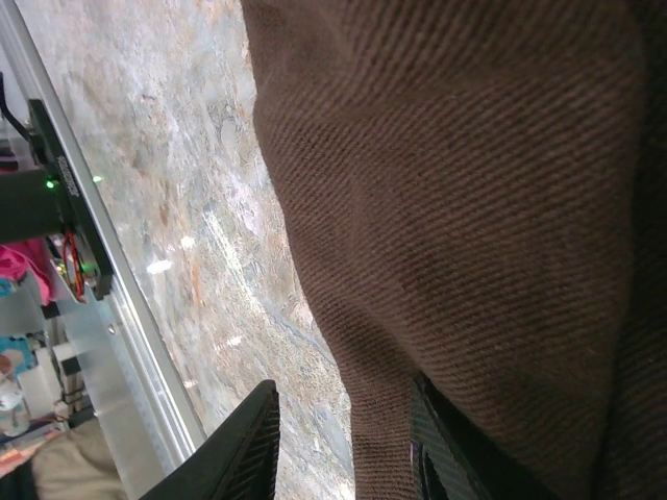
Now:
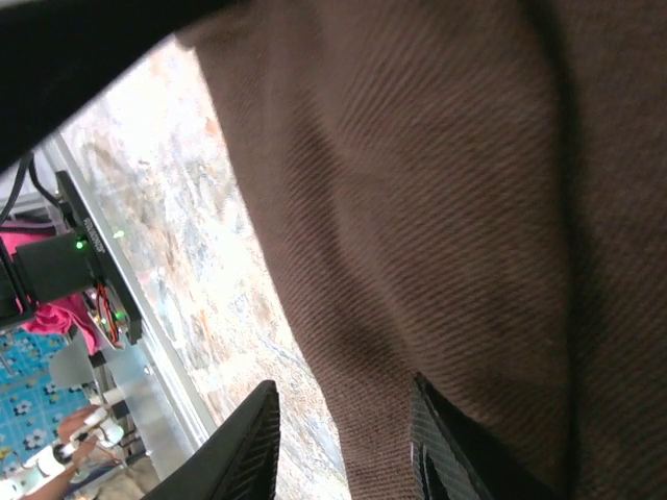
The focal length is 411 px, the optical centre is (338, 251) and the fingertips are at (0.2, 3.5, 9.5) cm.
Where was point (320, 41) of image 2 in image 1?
out of view
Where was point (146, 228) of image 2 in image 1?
[138, 174]
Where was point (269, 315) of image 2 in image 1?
[288, 288]
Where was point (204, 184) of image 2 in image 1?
[229, 129]
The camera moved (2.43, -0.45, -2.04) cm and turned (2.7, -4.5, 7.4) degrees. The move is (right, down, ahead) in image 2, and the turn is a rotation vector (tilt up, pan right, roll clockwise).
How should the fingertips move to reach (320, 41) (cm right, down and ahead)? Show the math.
In image 1: out of view, so can't triangulate
Depth by eye ≈ 9.1 cm
Right of the camera = (x − centre x) × depth ÷ focal length = (320 − 338) × 9.1 ÷ 411 = -0.4 cm
Down from the camera = (y − centre y) × depth ÷ focal length = (41 − 251) × 9.1 ÷ 411 = -4.6 cm
From the fingertips = (right, down, depth) − fingertips = (-0.4, -4.6, 9.1) − (0.2, 3.5, 9.5) = (-0.6, -8.1, -0.4) cm
Between the fingers? no
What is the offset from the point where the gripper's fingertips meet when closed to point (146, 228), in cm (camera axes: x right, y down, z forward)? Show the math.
In image 1: (138, 174)
Lens distortion: small
Corrected for the turn = (138, 174) rotated by (-2.7, 4.5, -7.4) degrees = (171, 219)
Disparity in x = 171 − 146 = 25 px
Pixels from centre = 171 − 338 = -167 px
Depth = (focal length × move right − pixels from centre × move ahead) ÷ disparity = (411 × 2.43 − (-167) × (-2.04)) ÷ 25 = (998.73 − 340.68) ÷ 25 = 658.05 ÷ 25 = 26.3 cm
Right of the camera = (x − centre x) × depth ÷ focal length = (146 − 338) × 26.3 ÷ 411 = -12.3 cm
Down from the camera = (y − centre y) × depth ÷ focal length = (228 − 251) × 26.3 ÷ 411 = -1.5 cm
From the fingertips = (right, down, depth) − fingertips = (-12.3, -1.5, 26.3) − (0.2, 3.5, 9.5) = (-12.5, -5.0, 16.8) cm
Between the fingers? no
